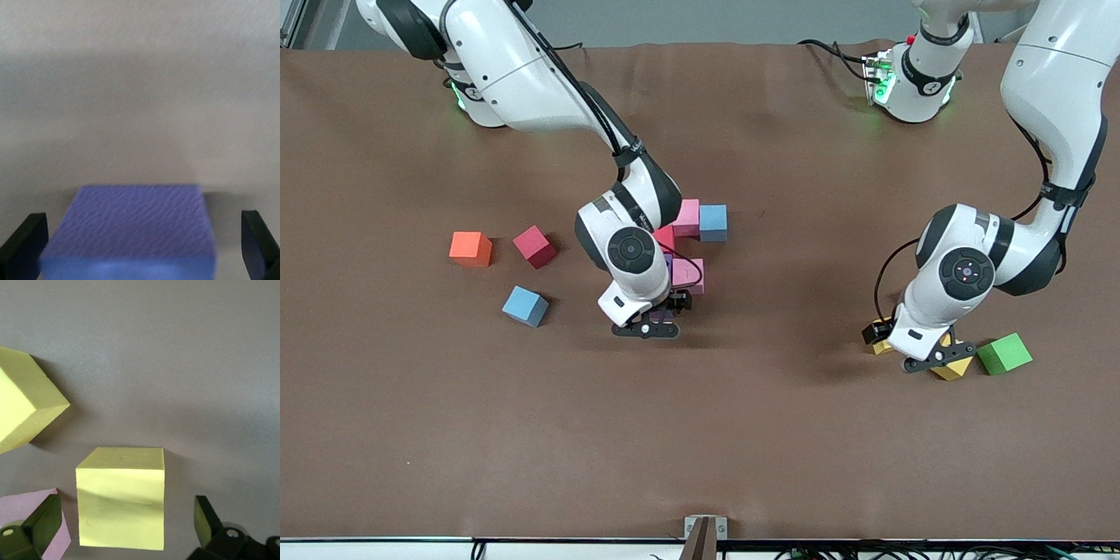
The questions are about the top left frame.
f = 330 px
depth from camera for the purple block located at column 128, row 244
Give it in centimetres. Write numbers in words.
=> twelve centimetres
